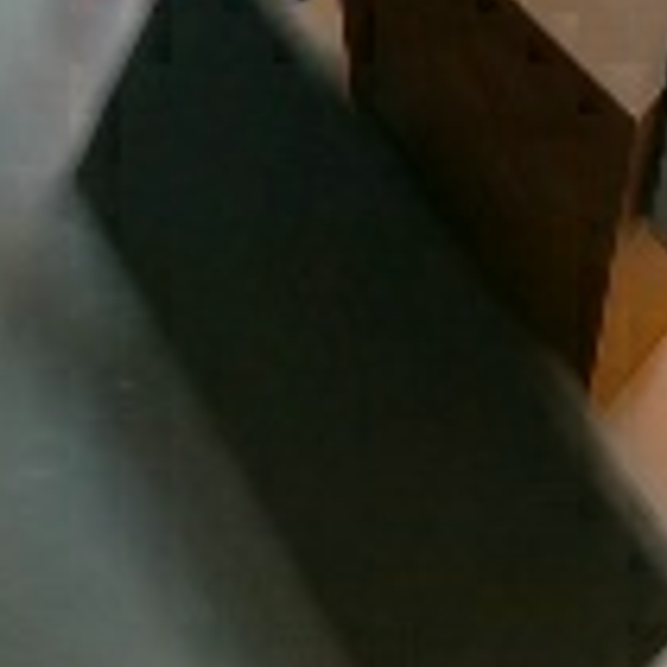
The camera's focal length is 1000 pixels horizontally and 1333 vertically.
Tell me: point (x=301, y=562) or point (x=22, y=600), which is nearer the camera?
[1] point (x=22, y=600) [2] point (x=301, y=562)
1
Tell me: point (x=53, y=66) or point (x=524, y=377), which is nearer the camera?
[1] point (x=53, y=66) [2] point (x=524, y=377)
2
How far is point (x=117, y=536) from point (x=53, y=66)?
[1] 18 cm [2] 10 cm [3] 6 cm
2
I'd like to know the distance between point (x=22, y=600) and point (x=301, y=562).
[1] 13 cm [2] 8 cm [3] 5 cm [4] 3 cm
3
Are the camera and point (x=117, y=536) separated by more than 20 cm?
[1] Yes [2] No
2
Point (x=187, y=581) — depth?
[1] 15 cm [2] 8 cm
1
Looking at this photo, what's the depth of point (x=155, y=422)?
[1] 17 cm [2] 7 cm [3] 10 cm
1
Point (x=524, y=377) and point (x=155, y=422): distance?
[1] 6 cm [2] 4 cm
1
